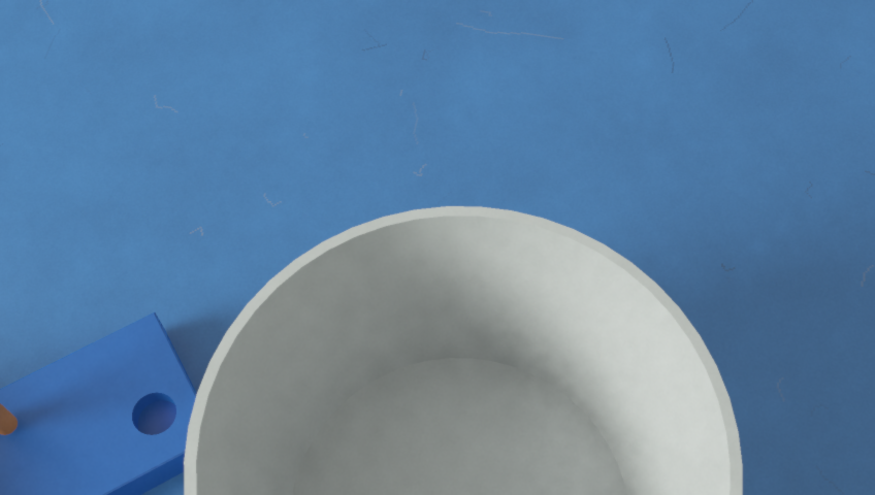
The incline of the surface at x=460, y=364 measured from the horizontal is 0°.
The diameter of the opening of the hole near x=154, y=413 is 1.5 cm.
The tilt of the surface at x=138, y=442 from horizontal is 0°.
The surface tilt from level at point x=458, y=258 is 80°.
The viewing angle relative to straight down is 28°.
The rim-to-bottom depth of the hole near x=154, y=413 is 0.8 cm.
